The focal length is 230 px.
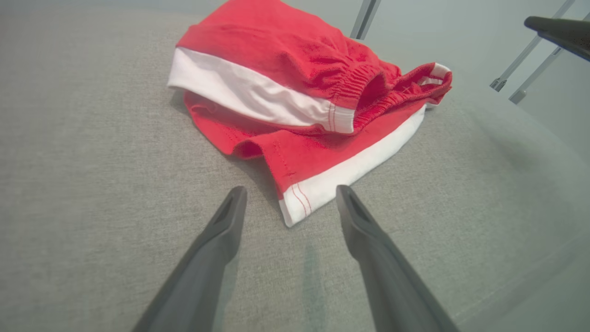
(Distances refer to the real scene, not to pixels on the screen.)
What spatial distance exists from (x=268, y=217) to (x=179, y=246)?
0.05 metres

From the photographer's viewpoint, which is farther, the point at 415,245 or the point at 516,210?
the point at 516,210

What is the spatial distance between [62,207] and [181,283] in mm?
101

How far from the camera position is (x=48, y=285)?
9.4cm

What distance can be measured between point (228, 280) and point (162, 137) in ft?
0.33

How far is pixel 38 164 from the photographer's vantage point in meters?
0.12

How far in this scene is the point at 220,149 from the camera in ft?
0.51

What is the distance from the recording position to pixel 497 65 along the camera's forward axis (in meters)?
1.07

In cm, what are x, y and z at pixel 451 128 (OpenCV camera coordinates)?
(20.2, -4.0, 28.7)

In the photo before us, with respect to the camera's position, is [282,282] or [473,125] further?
[473,125]

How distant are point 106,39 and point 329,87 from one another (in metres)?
0.23

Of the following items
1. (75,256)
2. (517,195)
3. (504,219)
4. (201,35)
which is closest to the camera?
(75,256)

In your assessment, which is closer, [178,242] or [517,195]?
[178,242]

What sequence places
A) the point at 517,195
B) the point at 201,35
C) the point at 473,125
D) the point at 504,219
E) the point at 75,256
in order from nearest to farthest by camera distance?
1. the point at 75,256
2. the point at 201,35
3. the point at 504,219
4. the point at 517,195
5. the point at 473,125

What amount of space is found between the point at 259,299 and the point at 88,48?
0.26 m

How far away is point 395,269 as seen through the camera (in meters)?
0.06

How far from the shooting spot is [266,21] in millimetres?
176

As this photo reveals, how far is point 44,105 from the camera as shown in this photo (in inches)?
5.67

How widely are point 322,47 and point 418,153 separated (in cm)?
14.2

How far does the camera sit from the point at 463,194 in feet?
0.69

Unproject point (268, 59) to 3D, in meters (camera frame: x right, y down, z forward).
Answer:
(-0.017, -0.067, 0.152)

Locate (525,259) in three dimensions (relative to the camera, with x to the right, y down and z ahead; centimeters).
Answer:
(21.0, 9.0, 19.4)

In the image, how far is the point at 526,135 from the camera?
0.36 metres
